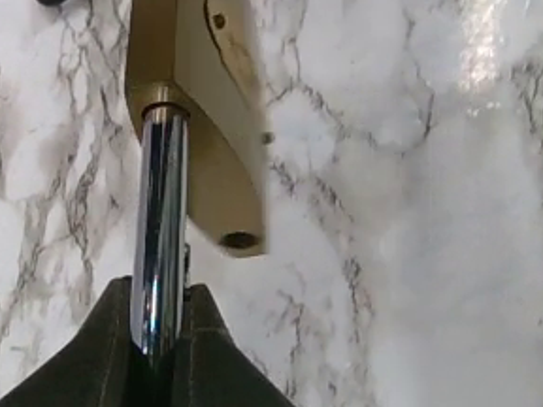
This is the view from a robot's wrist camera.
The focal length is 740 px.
Looking at the padlock seen at <200, 68> and the spot at pixel <510, 364>, the one further back is the spot at pixel <510, 364>.
The 3D distance between the spot at pixel <521, 55> and the padlock seen at <200, 68> comes to 19 cm.
The spot at pixel <110, 159> appears at a camera distance of 34 cm.
A straight line from the spot at pixel <238, 338> to the spot at pixel <510, 364> would be 10 cm long.
Seen from the camera, the spot at pixel <464, 372> lies at a depth of 26 cm.
The z-distance from the camera to the spot at pixel <238, 338> is 30 cm.
Seen from the camera, the spot at pixel <408, 213> lies at a depth of 28 cm.
